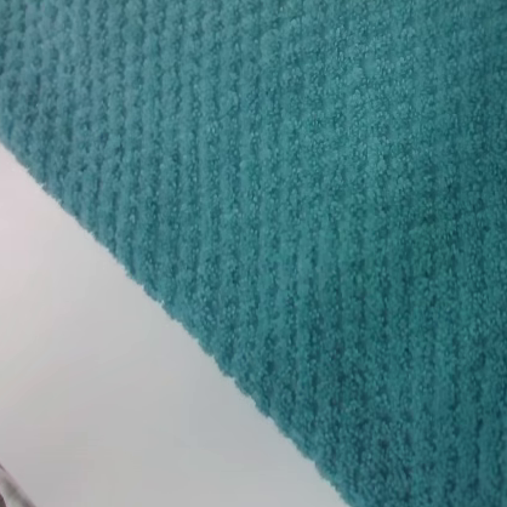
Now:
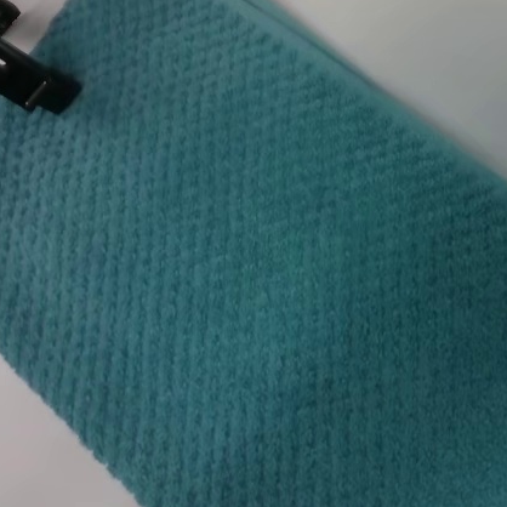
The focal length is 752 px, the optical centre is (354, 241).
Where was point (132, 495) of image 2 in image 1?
[196, 340]
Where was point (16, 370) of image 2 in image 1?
[44, 185]
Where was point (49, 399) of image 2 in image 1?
[84, 220]
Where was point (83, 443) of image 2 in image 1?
[130, 275]
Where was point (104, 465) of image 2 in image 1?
[160, 302]
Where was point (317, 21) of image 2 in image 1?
out of view
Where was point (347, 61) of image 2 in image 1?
out of view
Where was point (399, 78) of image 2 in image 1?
out of view
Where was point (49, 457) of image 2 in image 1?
[91, 294]
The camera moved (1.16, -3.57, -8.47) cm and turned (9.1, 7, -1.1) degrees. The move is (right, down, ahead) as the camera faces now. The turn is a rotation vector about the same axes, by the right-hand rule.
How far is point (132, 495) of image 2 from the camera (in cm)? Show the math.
Same point in image 1: (196, 340)
Lens distortion: small
Corrected for the turn = (196, 340) rotated by (-9.1, -7, 1.1) degrees = (86, 467)
Shift in x = 86 - 132 = -46 px
Pixels from centre = 86 - 354 = -268 px
Depth = (focal length * move right - pixels from centre * move ahead) / shift = (752 * 1.16 - (-268) * (-8.47)) / (-46) = (872.32 - 2269.96) / (-46) = -1397.64 / (-46) = 30.4 cm
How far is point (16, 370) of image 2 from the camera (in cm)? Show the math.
Same point in image 1: (44, 185)
Lens distortion: small
Corrected for the turn = (44, 185) rotated by (-9.1, -7, 1.1) degrees = (-70, 298)
Shift in x = -70 - 16 = -86 px
Pixels from centre = -70 - 354 = -424 px
Depth = (focal length * move right - pixels from centre * move ahead) / shift = (752 * 1.16 - (-424) * (-8.47)) / (-86) = (872.32 - 3591.28) / (-86) = -2718.96 / (-86) = 31.6 cm
